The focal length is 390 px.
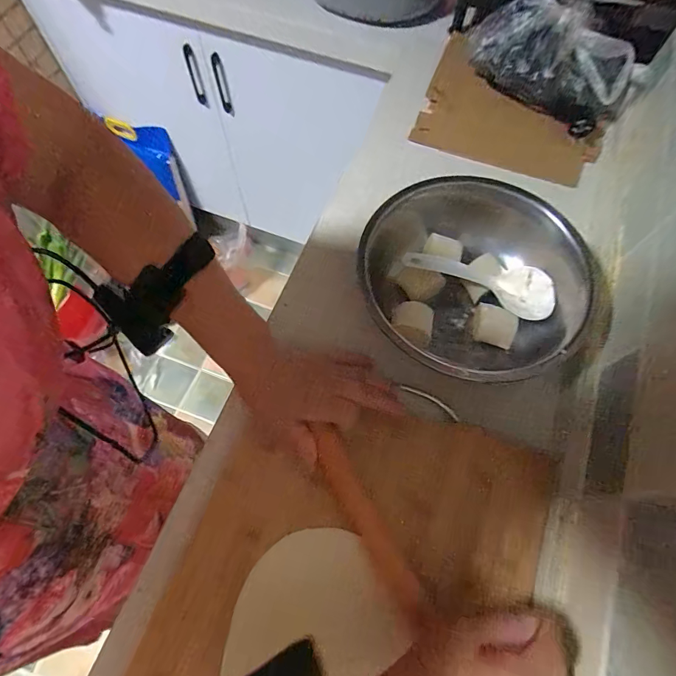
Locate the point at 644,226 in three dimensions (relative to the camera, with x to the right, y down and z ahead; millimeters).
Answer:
(379, -136, 497)

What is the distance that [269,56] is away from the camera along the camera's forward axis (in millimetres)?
843

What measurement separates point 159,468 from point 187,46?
921mm

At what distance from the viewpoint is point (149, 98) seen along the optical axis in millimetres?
1061

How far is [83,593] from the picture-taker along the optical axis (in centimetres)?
38.7

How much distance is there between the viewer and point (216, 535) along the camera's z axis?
1.220 feet

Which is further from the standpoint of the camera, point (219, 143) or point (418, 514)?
point (219, 143)

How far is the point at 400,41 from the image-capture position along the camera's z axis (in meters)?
0.70

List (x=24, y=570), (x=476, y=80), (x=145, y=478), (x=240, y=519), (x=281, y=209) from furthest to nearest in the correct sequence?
(x=281, y=209) → (x=476, y=80) → (x=145, y=478) → (x=240, y=519) → (x=24, y=570)

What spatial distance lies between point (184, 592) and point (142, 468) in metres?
0.15

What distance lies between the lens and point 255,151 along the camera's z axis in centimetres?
111.5

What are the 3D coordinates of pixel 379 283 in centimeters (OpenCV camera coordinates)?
(5.2, -6.5, 48.7)

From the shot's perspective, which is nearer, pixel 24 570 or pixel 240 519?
pixel 24 570

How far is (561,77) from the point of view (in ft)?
2.02

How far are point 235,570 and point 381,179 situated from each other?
96.9cm

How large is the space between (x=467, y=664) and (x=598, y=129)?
0.72 meters

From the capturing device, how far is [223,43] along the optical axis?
866 millimetres

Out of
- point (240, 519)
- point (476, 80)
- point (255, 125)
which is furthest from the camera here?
point (255, 125)

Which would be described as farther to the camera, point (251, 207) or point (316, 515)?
point (251, 207)

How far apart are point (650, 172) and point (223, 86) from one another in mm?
886

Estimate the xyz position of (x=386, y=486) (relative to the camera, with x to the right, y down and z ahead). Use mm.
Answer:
(49, 151, 387)

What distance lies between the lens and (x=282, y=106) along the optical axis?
0.96 meters

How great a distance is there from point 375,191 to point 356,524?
95.0cm
